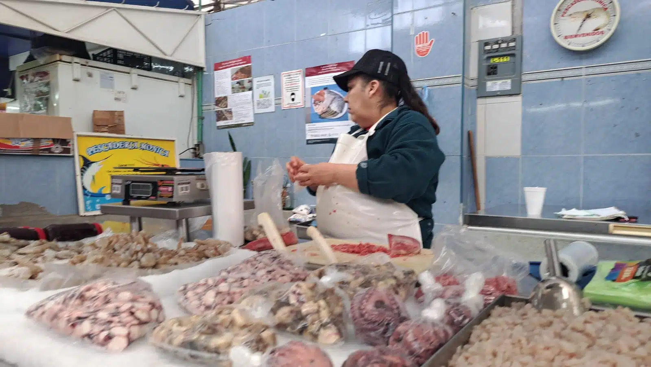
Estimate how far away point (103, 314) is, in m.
0.78
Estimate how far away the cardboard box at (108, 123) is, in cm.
361.3
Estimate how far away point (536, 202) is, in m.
2.50
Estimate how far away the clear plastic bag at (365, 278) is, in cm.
95.0
